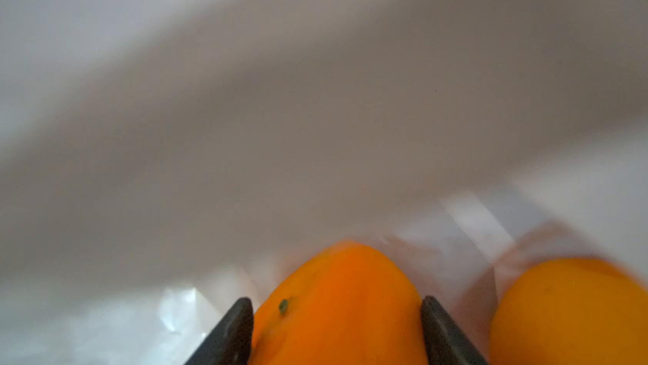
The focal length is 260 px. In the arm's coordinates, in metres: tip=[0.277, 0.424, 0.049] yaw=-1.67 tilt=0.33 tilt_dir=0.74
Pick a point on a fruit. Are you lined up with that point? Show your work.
Fruit: pixel (338, 345)
Going straight down, the gripper lands at: (333, 310)
Error right in the image ≈ 0.006 m
Error up in the image ≈ 0.005 m (as if seen from straight overhead; perspective puts the point's pixel below the landing spot)
Image right, in the arm's axes = (cos(yaw), sin(yaw)) = (cos(-1.67), sin(-1.67)) = (-0.099, -0.995)
Image up, in the arm's axes = (-sin(yaw), cos(yaw)) = (0.995, -0.099)
Move = error right × image right + error up × image up = 0.006 × (-0.099, -0.995) + 0.005 × (0.995, -0.099) = (0.004, -0.006) m
New position = tip + move = (0.277, 0.424) + (0.004, -0.006) = (0.281, 0.418) m
Distance to move = √(0.004² + (-0.006)²) = 0.007 m
Lined up (within 0.02 m)? 0.007 < 0.02, so yes
